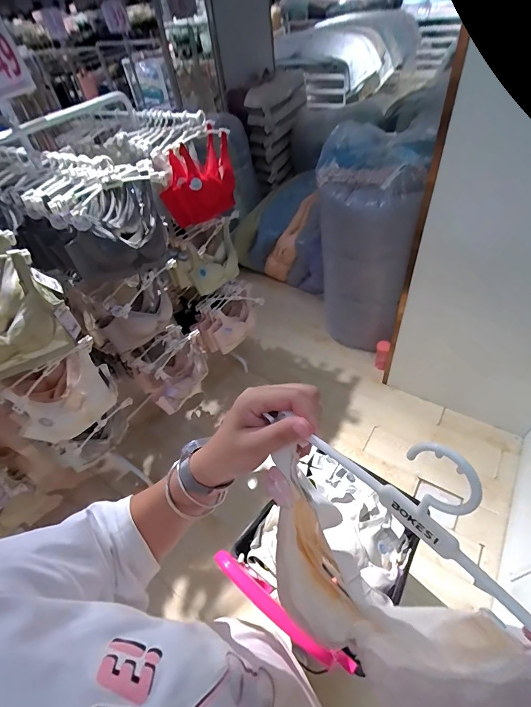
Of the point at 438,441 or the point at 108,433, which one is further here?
the point at 438,441

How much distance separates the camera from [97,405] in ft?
3.594

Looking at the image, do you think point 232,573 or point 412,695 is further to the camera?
point 412,695

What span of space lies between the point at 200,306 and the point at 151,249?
0.544m

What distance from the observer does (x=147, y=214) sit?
100.0 centimetres

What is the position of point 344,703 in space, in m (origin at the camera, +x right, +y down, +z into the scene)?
(0.239, 1.060, 1.055)

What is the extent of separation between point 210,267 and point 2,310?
0.779m

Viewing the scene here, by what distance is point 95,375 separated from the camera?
1.083 m

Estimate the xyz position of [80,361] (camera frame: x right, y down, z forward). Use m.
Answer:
(-0.558, 0.023, 1.053)

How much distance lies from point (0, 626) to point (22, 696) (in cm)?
4.1

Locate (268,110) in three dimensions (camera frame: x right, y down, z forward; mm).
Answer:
(18, -1599, 2298)

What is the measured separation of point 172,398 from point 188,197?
768mm

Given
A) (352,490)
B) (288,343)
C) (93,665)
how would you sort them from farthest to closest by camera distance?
(288,343) > (352,490) > (93,665)

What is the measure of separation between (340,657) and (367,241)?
1.420 metres

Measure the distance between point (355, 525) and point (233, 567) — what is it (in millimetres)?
407

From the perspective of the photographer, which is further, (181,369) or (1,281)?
(181,369)

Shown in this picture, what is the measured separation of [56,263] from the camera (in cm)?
109.3

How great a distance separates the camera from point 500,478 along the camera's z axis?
1.437 metres

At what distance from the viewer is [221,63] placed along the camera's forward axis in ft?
7.500

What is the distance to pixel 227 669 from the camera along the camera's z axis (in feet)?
0.926

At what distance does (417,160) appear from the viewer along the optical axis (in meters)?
1.415

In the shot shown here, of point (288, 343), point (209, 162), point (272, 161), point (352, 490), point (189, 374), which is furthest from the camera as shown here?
point (272, 161)

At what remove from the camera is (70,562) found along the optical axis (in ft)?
0.986
